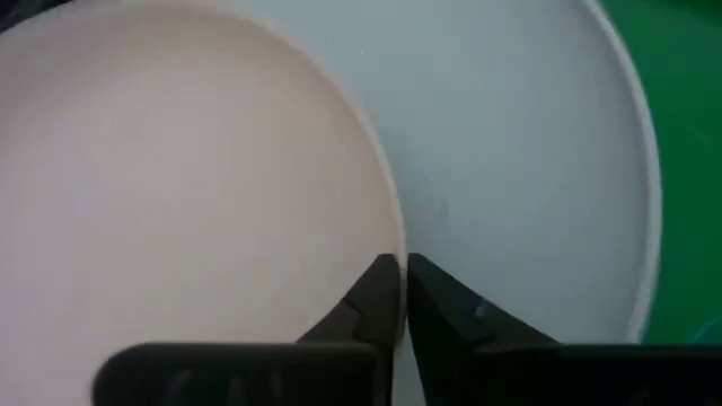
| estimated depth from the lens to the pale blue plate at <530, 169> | 12 centimetres |
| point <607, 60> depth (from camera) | 12 centimetres |
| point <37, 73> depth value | 14 centimetres |
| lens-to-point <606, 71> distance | 12 centimetres |
